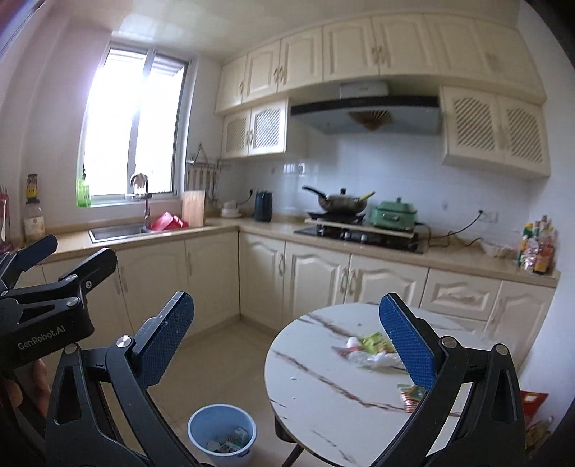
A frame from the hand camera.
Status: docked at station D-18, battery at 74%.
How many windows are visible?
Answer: There is one window.
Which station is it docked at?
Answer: It is docked at station D-18.
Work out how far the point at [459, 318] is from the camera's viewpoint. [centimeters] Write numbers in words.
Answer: Seventy-six centimetres
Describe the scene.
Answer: This is a bright kitchen with cream cabinets, a long counter and a range hood above the stove. A round white marbled table with some colourful packets on it stands in front, and a blue basin sits on the floor. Black gripper parts with blue-edged fingers reach in from the bottom of the view.
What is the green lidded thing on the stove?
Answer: It is a cooking pot.
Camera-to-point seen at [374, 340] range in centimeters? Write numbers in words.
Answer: Forty-four centimetres
